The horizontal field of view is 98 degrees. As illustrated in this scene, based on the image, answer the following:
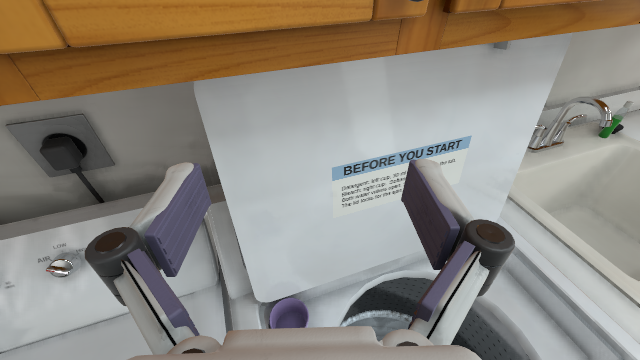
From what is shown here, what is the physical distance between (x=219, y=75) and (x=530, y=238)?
2.520 ft

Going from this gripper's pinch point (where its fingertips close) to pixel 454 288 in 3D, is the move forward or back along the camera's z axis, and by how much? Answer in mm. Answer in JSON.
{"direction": "back", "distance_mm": 59}

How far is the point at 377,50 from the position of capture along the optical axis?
27.6 cm

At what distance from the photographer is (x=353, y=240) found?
51.8cm

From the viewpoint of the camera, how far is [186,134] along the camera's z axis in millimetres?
580

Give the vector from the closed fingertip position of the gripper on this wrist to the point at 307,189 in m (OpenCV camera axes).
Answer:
(-0.012, 0.014, 0.284)

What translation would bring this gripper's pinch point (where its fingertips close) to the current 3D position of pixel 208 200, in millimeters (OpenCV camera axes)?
(-48, 10, 0)

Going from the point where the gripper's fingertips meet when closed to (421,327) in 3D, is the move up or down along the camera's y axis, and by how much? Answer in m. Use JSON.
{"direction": "down", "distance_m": 0.039}

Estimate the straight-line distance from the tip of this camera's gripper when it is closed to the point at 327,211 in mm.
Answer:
326

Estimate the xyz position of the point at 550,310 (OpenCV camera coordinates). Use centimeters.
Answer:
(47.7, 27.0, 57.7)

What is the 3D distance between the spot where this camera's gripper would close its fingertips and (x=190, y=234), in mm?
56

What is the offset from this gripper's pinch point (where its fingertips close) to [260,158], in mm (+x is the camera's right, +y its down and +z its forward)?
(-72, -29, 231)

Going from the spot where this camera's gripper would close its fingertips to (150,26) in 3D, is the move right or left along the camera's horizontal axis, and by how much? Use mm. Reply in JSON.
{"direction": "left", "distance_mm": 107}

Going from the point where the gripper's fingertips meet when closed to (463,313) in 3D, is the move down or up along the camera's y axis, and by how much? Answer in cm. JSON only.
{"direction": "down", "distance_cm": 3.7}

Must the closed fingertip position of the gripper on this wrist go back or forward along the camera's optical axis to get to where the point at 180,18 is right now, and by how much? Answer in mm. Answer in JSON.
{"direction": "forward", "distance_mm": 53}

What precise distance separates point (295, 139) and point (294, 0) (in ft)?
0.601

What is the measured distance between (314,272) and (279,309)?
0.117 metres

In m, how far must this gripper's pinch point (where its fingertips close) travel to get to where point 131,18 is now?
0.162

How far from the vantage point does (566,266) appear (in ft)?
2.019

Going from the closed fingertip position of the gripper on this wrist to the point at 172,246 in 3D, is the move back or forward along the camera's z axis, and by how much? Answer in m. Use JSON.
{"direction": "back", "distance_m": 0.032}
